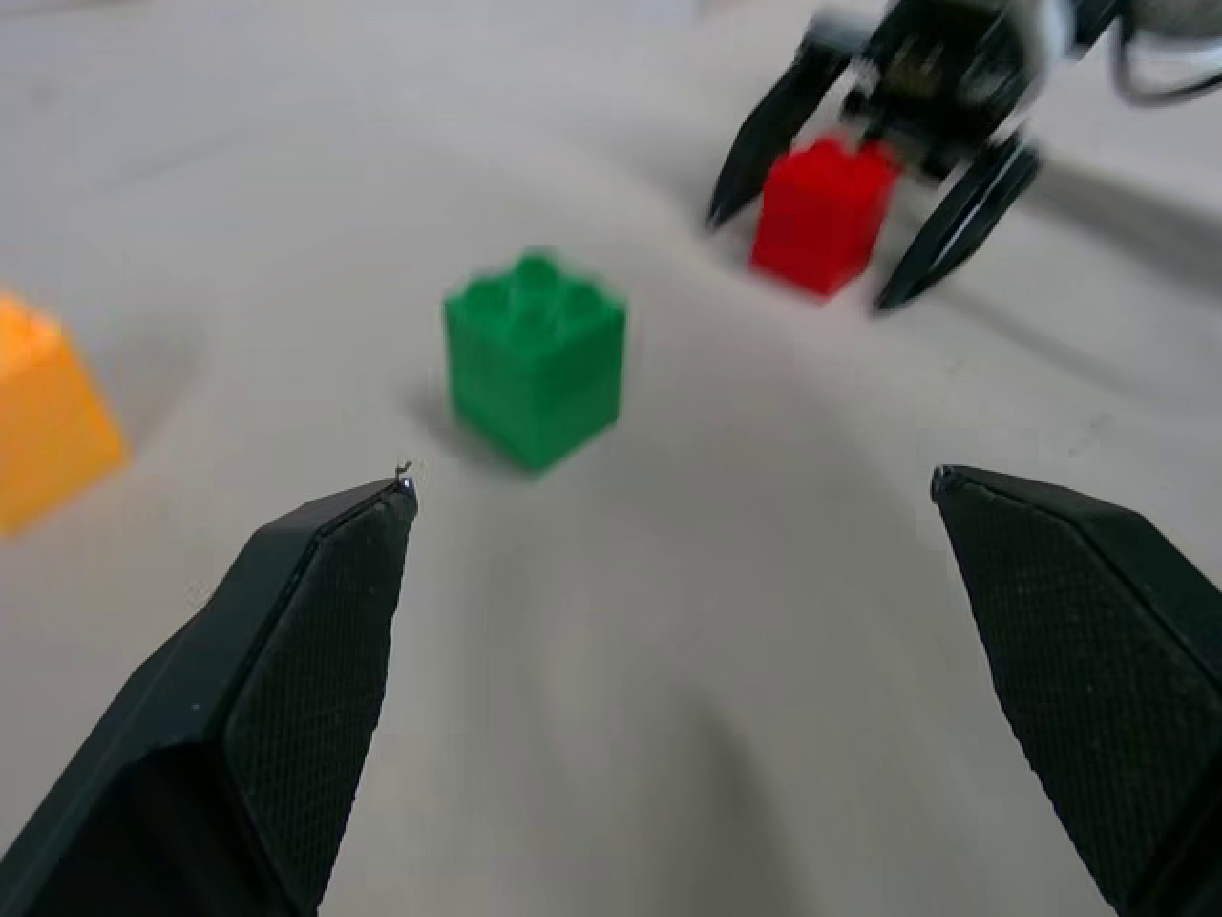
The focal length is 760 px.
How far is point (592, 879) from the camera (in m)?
0.119
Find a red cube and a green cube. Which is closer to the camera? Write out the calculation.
Red cube: at (825, 191), depth ≈ 22.8 cm
Green cube: at (537, 329), depth ≈ 16.5 cm
Comparison: 16.5 < 22.8
Closer to the camera: green cube
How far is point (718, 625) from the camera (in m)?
0.156
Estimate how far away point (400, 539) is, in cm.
9.8
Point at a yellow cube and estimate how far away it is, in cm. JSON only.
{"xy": [62, 440], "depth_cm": 16.2}
